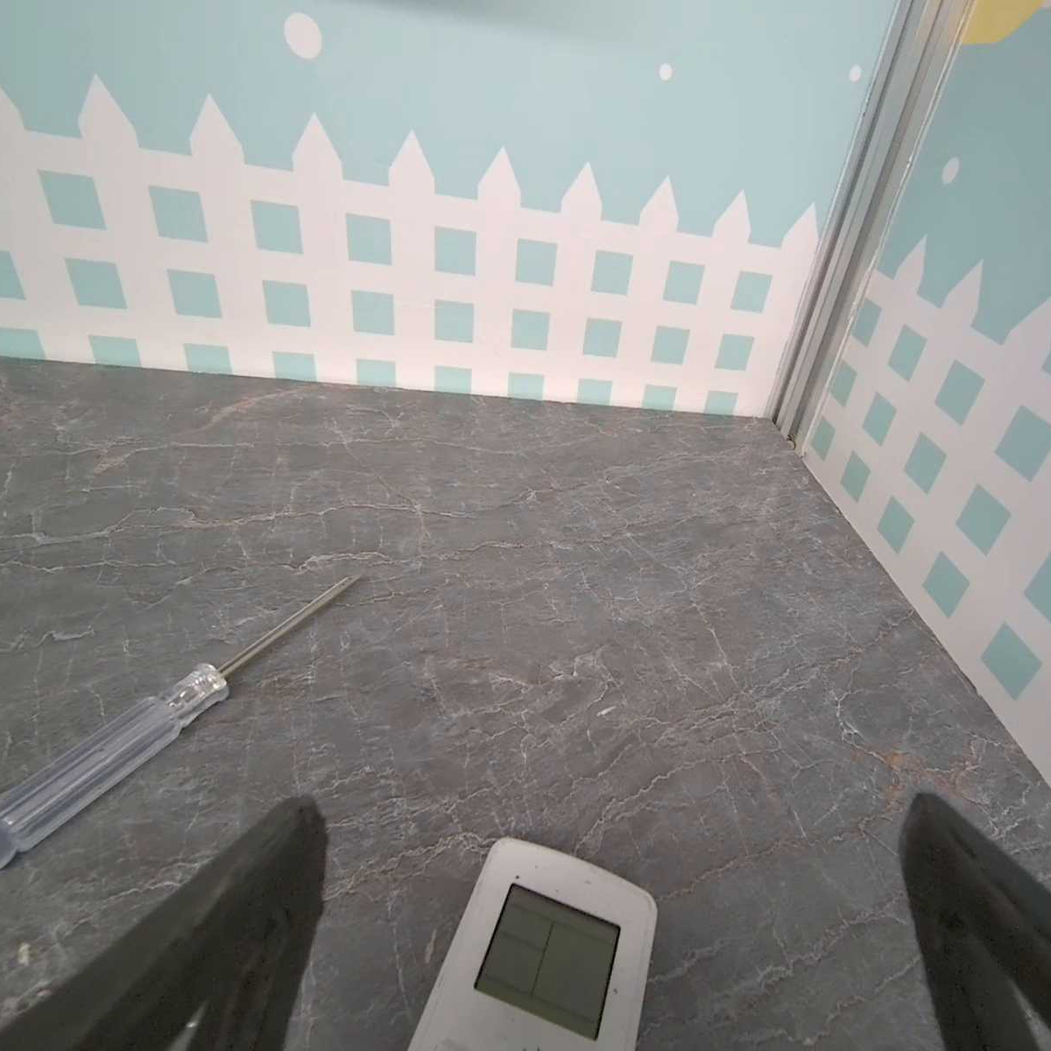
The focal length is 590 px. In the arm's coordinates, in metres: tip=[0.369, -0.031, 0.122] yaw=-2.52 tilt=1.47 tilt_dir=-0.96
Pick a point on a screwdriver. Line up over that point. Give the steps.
Screwdriver: pixel (39, 804)
Spot straight below the gripper: below the image
Offset right in the image ≈ -0.159 m
Offset up in the image ≈ 0.053 m
Image right, in the arm's axes = (cos(yaw), sin(yaw)) = (cos(-2.52), sin(-2.52)) = (-0.813, -0.582)
Image up, in the arm's axes = (-sin(yaw), cos(yaw)) = (0.582, -0.813)
Move = offset right * image right + offset up * image up = -0.159 * (-0.813, -0.582) + 0.053 * (0.582, -0.813) = (0.160, 0.049) m
New position = tip + move = (0.369, -0.031) + (0.160, 0.049) = (0.529, 0.018) m
Distance to move = sqrt(0.160^2 + 0.049^2) = 0.167 m
Lined up before the move (within 0.02 m)? 0.167 >= 0.02, so no
